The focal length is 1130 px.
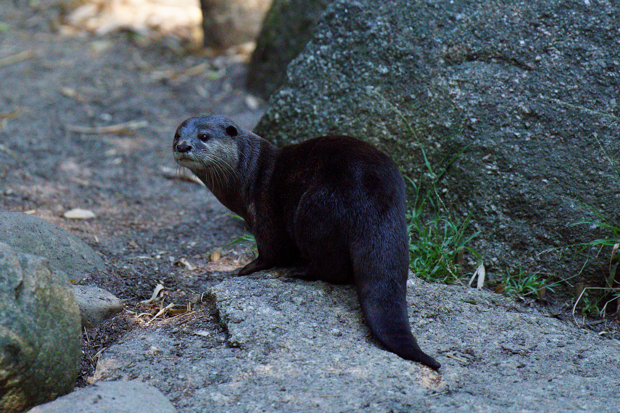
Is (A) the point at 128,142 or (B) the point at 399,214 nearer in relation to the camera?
(B) the point at 399,214

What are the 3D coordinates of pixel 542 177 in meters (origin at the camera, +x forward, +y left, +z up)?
(5.64, -1.16, 0.14)

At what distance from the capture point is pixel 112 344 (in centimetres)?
457

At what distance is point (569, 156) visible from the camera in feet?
18.3

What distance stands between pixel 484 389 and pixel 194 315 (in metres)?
1.56

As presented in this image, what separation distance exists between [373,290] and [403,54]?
227cm

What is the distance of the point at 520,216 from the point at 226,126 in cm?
157

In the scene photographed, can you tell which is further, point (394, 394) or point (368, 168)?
point (368, 168)

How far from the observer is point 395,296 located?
14.5 ft

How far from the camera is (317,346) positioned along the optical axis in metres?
4.28

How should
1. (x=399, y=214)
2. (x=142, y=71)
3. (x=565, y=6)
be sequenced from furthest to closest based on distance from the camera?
1. (x=142, y=71)
2. (x=565, y=6)
3. (x=399, y=214)

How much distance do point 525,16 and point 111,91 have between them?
6.67 m

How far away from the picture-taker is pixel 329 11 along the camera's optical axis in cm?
689

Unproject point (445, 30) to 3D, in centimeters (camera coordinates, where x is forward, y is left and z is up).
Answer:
(622, -75, 97)

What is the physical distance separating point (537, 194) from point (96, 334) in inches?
90.8

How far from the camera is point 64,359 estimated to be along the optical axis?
142 inches

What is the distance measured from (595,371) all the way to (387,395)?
3.16 feet

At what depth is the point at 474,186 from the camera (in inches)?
232

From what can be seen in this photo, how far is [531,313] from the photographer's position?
521 cm

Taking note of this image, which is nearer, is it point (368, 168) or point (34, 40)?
point (368, 168)

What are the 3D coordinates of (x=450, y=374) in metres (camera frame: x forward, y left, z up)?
(4.03, -0.50, -0.60)

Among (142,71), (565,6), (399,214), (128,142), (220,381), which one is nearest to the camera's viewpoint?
(220,381)

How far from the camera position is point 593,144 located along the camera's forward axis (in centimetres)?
554
